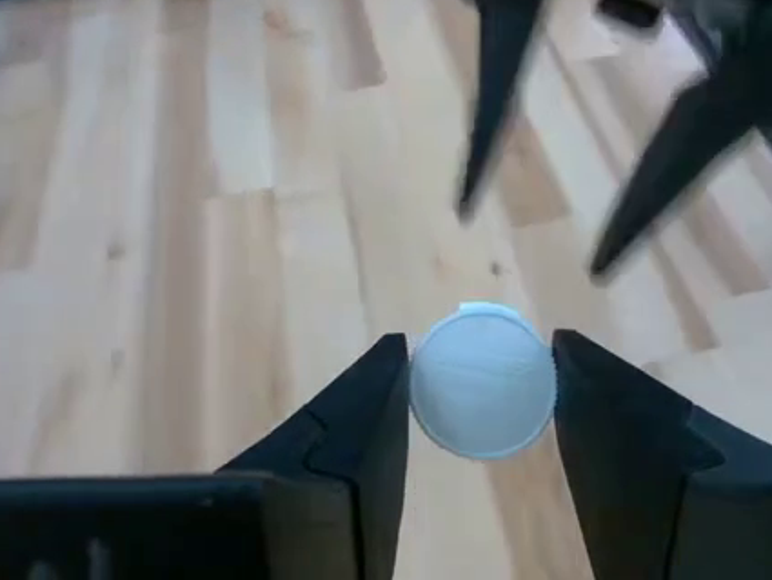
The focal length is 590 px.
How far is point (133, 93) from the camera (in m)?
0.445
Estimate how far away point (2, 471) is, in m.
0.287
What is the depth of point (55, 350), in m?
0.324
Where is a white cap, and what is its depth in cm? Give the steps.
Pixel: (482, 379)
Opposite edges: (483, 300), (483, 459)
Size in the image = 459 - 300 = 159 px
Physical size ≈ 2.5 cm
Distance from the camera = focal length · physical size / size in the image = 590 · 2.5 / 159 = 9.3 cm
